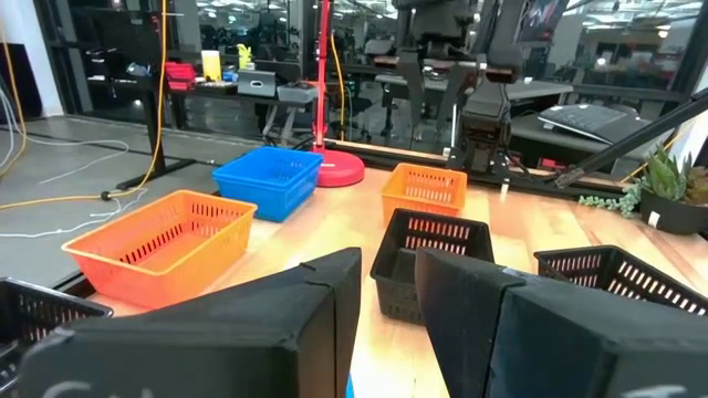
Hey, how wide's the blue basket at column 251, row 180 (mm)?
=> For the blue basket at column 251, row 180, the width is 155 millimetres.
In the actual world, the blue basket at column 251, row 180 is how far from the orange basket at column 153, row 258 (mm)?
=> The distance from the blue basket at column 251, row 180 to the orange basket at column 153, row 258 is 150 millimetres.
